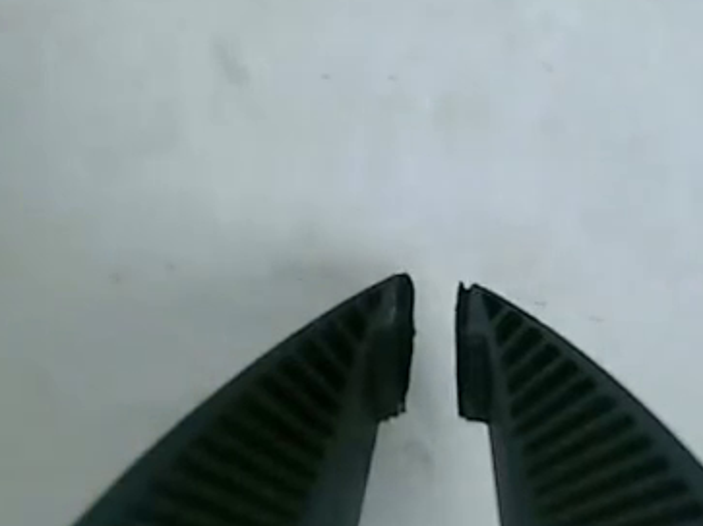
Pixel <188, 455> lies at roughly 10 cm from the camera.
Along the camera's viewing axis, pixel <698, 240> is 18 cm out.
The Euclidean distance from pixel <128, 525> to pixel <188, 103> measures 10 cm.
